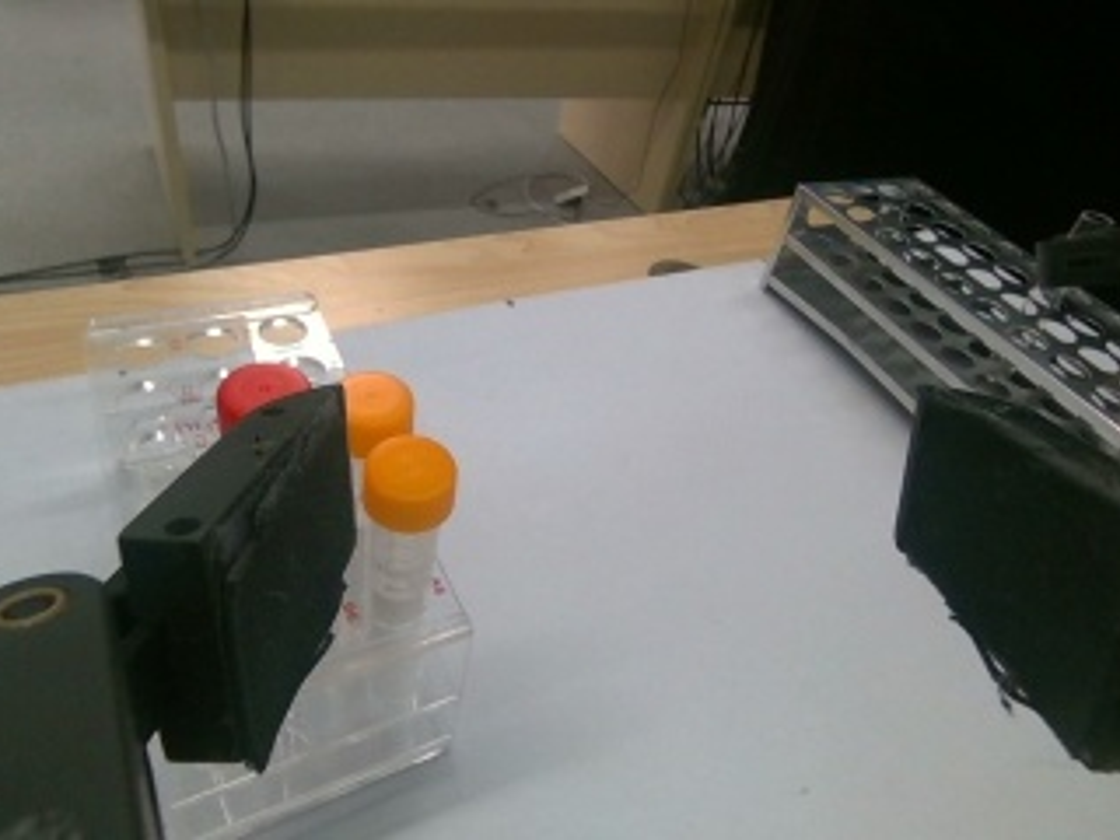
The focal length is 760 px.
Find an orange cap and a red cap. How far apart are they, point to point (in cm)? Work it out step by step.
Orange cap: at (407, 463), depth ≈ 16.9 cm
Red cap: at (246, 383), depth ≈ 16.8 cm
Gap in the image plane ≈ 4.0 cm
Depth gap = 16.9 − 16.8 = 0.1 cm
Distance = √(gap in the image plane² + depth gap²) = √(4.0² + 0.1²) = 4.0 cm
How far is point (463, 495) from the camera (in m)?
0.32
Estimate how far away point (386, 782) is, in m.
0.23
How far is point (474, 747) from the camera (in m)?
0.25
